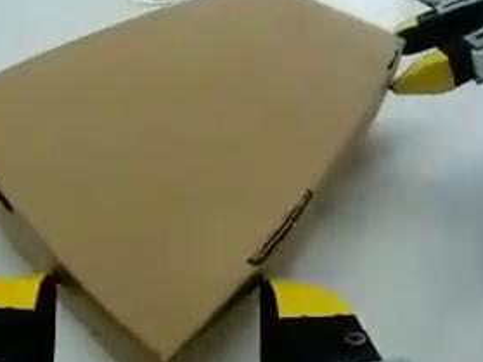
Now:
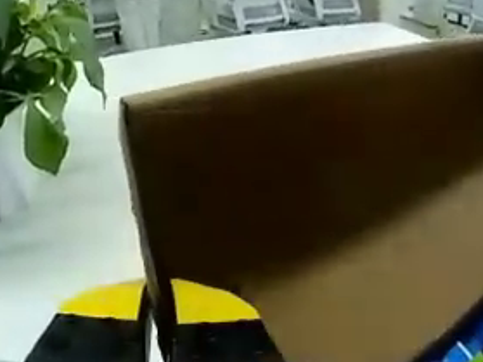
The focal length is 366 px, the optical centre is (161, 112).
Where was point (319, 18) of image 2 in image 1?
out of view
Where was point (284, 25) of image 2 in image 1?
out of view
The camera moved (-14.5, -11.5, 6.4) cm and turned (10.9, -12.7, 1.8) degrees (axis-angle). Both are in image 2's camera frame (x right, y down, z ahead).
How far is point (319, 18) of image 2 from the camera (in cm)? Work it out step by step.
Match in image 1: out of view, so can't triangulate
Depth ≈ 270.6 cm
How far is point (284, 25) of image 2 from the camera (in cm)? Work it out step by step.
Match in image 1: out of view, so can't triangulate
Depth ≈ 268.6 cm
